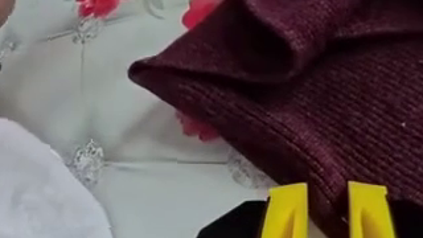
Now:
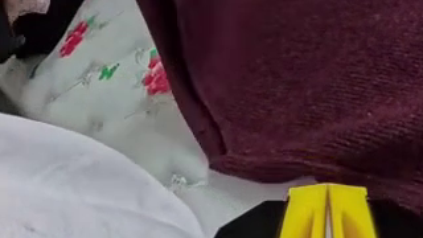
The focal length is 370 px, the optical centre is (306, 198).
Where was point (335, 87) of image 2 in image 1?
[342, 77]
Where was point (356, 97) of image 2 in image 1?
[371, 102]
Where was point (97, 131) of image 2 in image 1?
[11, 51]
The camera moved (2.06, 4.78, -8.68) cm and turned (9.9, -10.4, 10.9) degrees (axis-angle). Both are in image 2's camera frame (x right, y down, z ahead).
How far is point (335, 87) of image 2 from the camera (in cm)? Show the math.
Match in image 1: (342, 77)
Lens distortion: small
Corrected for the turn = (342, 77) rotated by (-9.9, 10.4, -10.9) degrees = (391, 131)
Shift in x = 391 - 335 = 56 px
Pixels from centre = 391 - 306 = 85 px
Depth = (focal length * move right - pixels from centre * move ahead) / shift = (370 * 2.06 - 85 * (-8.68)) / 56 = (762.2 - (-737.8)) / 56 = 1500 / 56 = 26.8 cm
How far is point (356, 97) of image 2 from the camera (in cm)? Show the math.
Match in image 1: (371, 102)
Lens distortion: small
Corrected for the turn = (371, 102) rotated by (-9.9, 10.4, -10.9) degrees = (426, 148)
Shift in x = 426 - 356 = 70 px
Pixels from centre = 426 - 306 = 120 px
Depth = (focal length * move right - pixels from centre * move ahead) / shift = (370 * 2.06 - 120 * (-8.68)) / 70 = (762.2 - (-1041.6)) / 70 = 1803.8 / 70 = 25.8 cm
